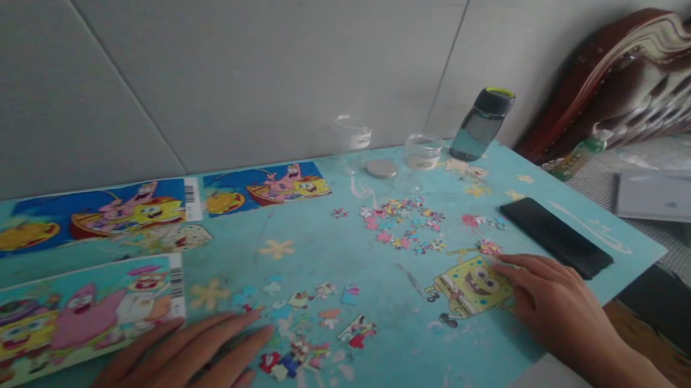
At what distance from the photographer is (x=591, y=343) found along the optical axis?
189mm

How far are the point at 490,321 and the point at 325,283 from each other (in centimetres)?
18.2

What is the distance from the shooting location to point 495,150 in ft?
1.690

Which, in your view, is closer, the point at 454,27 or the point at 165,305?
the point at 165,305

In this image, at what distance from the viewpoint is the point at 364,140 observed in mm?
373

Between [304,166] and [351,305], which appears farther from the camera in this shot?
[304,166]

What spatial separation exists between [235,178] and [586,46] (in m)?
0.711

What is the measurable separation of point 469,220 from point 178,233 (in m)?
0.359

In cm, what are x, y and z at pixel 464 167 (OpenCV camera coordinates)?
(22.4, -6.6, 46.6)

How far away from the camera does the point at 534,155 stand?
667mm

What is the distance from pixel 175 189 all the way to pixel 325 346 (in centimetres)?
30.1

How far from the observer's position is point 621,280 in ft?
0.923

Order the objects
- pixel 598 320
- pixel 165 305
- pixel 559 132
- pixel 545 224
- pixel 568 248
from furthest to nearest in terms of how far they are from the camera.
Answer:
1. pixel 559 132
2. pixel 545 224
3. pixel 568 248
4. pixel 165 305
5. pixel 598 320

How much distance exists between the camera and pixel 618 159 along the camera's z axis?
77.1 centimetres

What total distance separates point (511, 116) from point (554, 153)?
0.863 ft

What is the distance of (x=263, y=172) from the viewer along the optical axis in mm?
440

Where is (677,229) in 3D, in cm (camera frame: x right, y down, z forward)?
(83.8, 12.9, 50.3)

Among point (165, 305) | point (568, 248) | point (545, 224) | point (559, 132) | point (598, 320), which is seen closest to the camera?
point (598, 320)

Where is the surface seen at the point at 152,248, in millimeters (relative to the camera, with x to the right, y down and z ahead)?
(-191, 73, 341)

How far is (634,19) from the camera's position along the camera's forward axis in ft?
1.119

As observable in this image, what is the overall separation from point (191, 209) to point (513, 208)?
445 millimetres

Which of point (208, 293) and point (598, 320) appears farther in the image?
point (208, 293)

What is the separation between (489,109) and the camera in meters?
0.390
